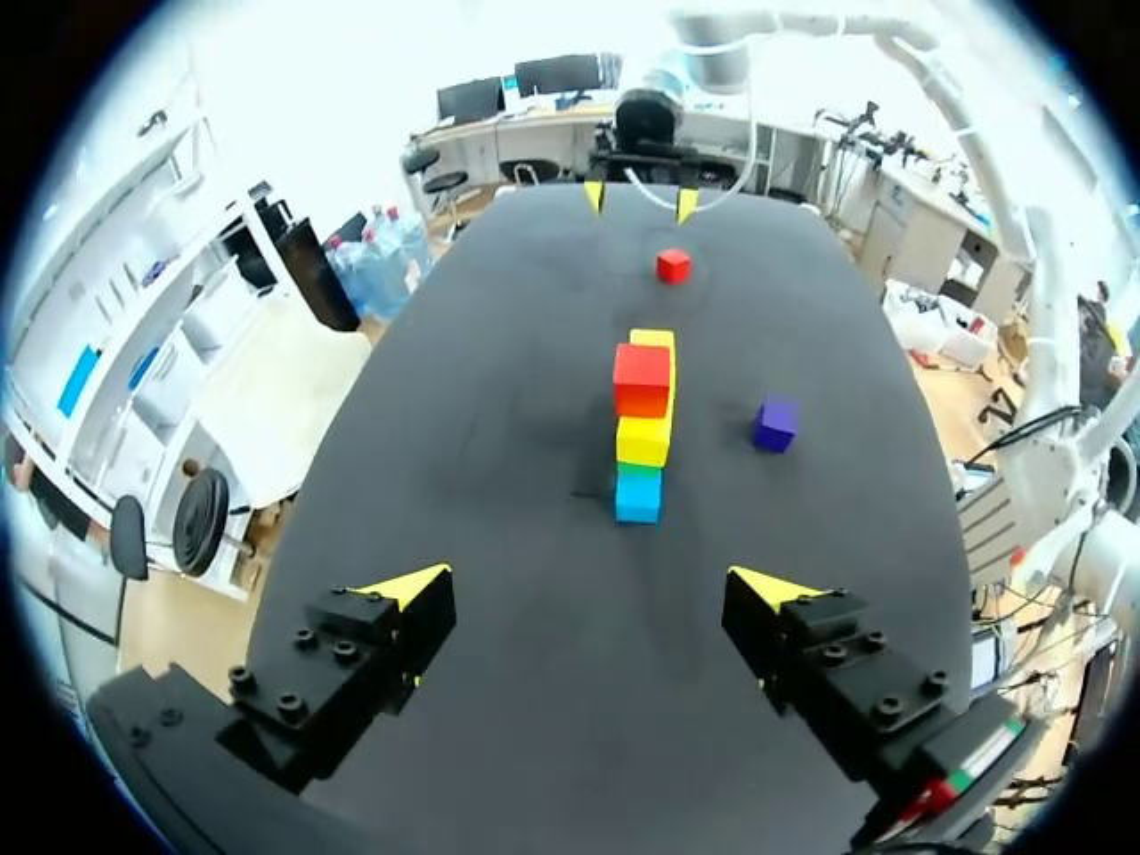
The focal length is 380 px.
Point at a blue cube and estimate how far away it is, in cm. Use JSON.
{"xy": [638, 488], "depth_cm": 25.4}
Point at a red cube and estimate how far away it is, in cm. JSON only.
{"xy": [638, 366], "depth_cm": 19.7}
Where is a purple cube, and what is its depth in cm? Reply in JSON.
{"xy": [777, 419], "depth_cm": 27.7}
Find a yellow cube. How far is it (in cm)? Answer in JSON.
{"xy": [643, 437], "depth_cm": 21.0}
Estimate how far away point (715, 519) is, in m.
0.268
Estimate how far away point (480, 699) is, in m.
0.203
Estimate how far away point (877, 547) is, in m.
0.235
